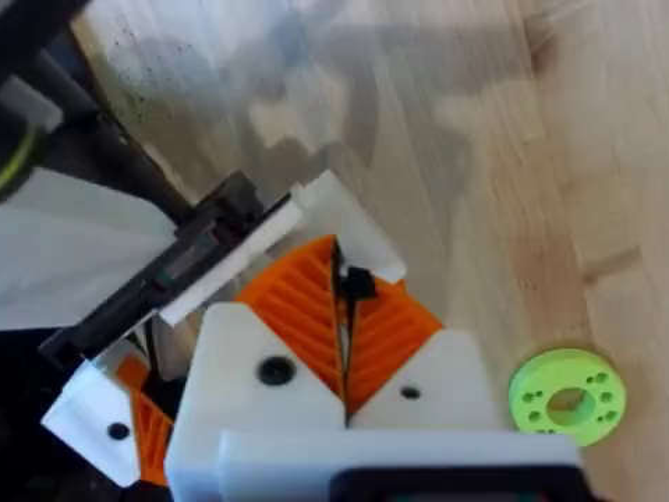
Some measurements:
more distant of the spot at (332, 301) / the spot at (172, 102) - the spot at (172, 102)
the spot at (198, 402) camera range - 13 centimetres
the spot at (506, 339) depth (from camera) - 41 centimetres
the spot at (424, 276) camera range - 40 centimetres
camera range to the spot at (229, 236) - 19 centimetres
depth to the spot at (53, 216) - 15 centimetres
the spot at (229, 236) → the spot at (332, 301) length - 5 centimetres
